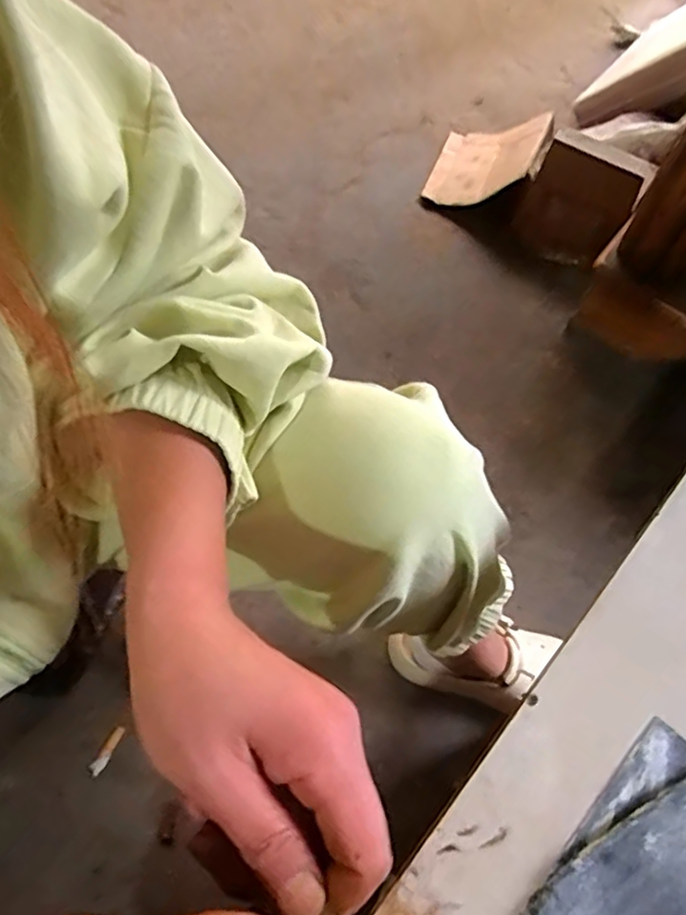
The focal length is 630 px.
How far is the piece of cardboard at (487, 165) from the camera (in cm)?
103.0
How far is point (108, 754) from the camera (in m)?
0.705
